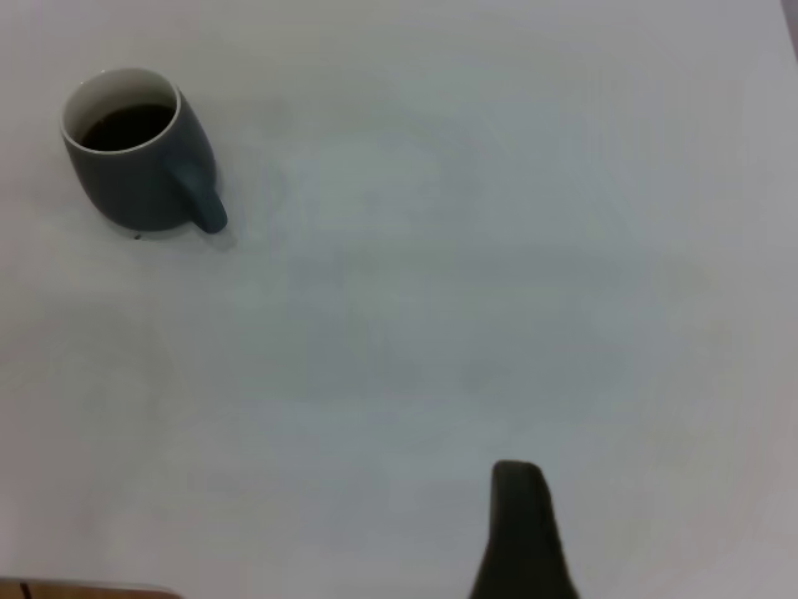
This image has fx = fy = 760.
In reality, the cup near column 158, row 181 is four inches wide.
